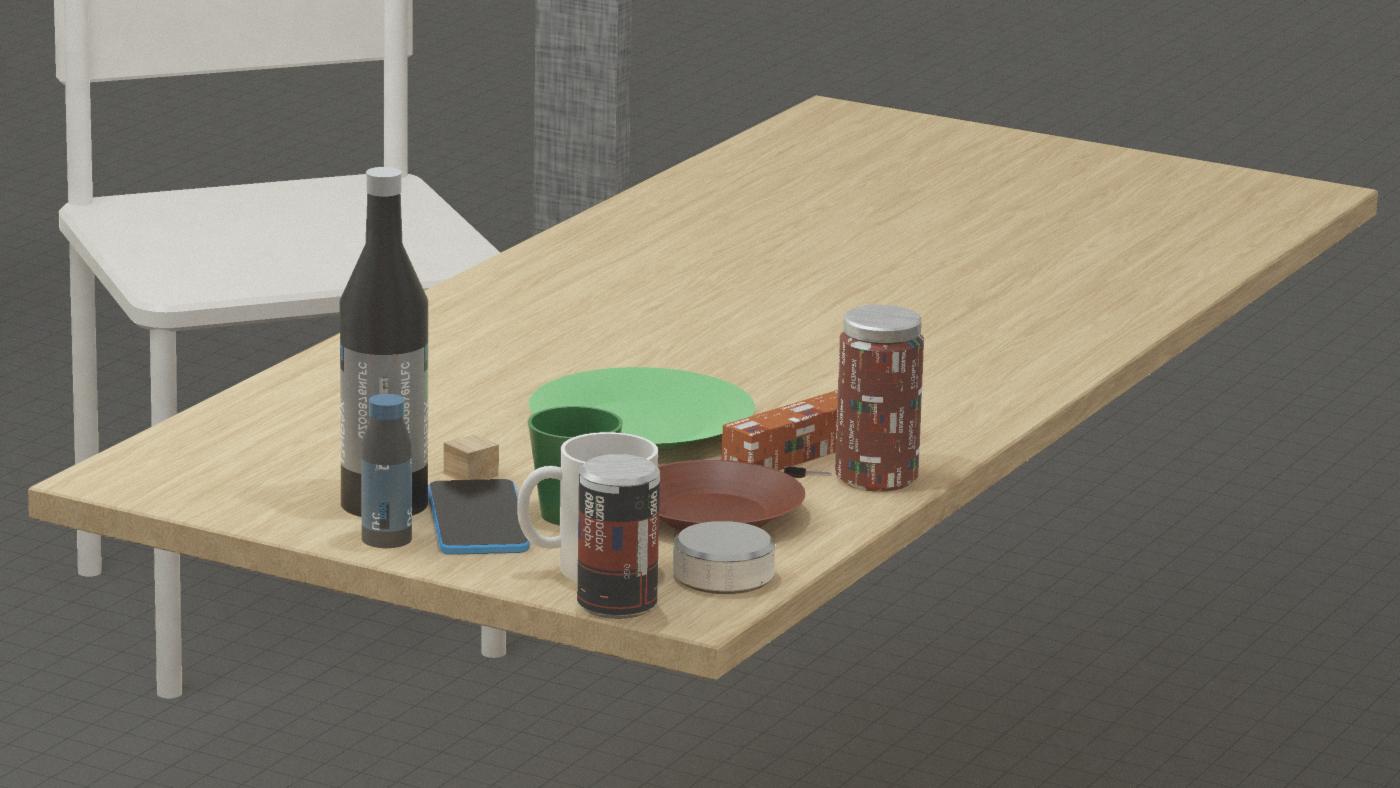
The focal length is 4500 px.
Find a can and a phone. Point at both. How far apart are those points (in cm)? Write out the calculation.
Can: pixel (618, 536), depth ~ 365.5 cm
Phone: pixel (476, 516), depth ~ 387.2 cm
Offset in the image plane ~ 12.6 cm
Depth offset = 387.2 - 365.5 = 21.7 cm
Distance = sqrt(offset in the image plane**2 + depth offset**2) = sqrt(12.6**2 + 21.7**2) = 25.1 cm
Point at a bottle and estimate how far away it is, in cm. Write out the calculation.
Position in the image: (383, 340)
Edge pixels: (340, 342), (427, 342)
Apparent size = 427 - 340 = 87 px
Real size ~ 7.4 cm
Depth = focal length * real size / apparent size = 4500 * 7.4 / 87 = 382.8 cm
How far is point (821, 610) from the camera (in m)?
5.294
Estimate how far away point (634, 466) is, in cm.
367.1
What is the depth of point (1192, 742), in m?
4.958
